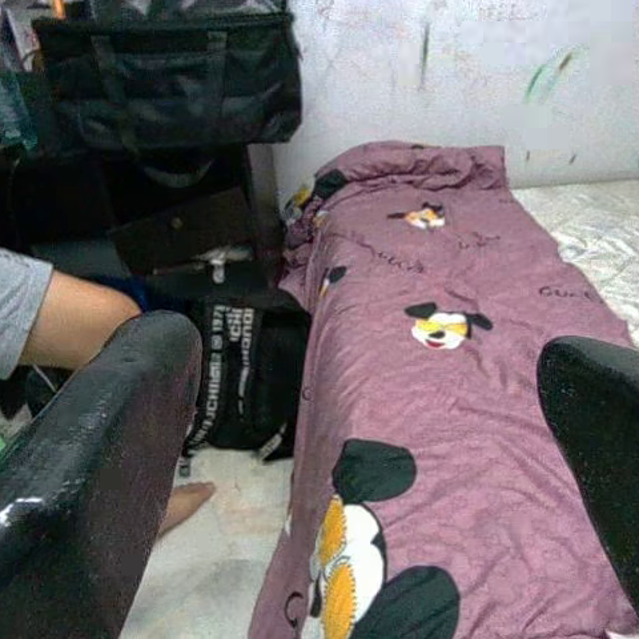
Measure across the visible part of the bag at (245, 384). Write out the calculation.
Physical span ≈ 34.3 cm
Edges: (243, 449), (249, 296)
Span in pixels = √((249 - 243)² + (449 - 296)²) = 153 px
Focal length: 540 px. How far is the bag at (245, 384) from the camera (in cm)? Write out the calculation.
Depth = focal length × physical span / span in pixels = 540 × 34.3 / 153 = 121.1 cm
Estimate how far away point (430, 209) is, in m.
1.241
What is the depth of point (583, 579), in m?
0.448
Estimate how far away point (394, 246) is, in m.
1.075
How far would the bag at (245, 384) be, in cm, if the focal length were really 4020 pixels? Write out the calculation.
Depth = focal length × physical span / span in pixels = 4020 × 34.3 / 153 = 901.2 cm
